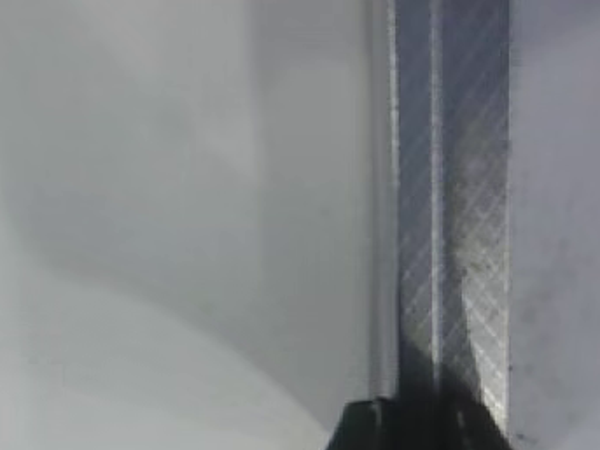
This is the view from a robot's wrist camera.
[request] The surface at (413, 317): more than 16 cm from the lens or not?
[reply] nope
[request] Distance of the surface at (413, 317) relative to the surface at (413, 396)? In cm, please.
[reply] 1.1 cm
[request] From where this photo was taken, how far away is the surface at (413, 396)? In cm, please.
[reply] 11.6 cm
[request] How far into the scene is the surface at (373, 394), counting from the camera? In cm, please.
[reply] 12.4 cm
